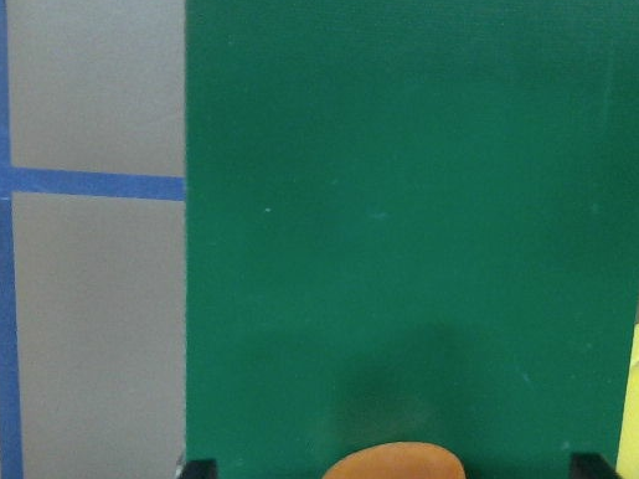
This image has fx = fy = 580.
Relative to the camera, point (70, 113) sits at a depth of 247mm.
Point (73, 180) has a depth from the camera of 250mm.
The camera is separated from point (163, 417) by 263mm.
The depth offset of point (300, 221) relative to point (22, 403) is -80mm.
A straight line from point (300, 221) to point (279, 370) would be 49mm long.
